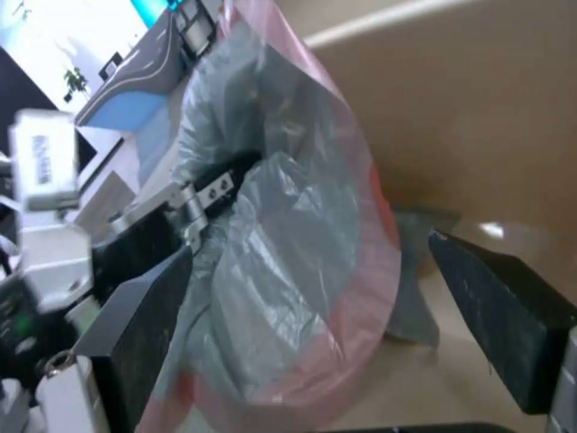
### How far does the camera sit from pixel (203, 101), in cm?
About 19.4 centimetres.

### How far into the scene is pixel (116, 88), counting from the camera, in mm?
Approximately 5136 millimetres.

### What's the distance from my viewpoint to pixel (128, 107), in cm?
Somewhere near 532.6 centimetres.

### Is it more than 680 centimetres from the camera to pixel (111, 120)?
No

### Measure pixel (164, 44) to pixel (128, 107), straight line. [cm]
That's roughly 108.0 centimetres.

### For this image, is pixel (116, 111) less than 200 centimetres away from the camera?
No

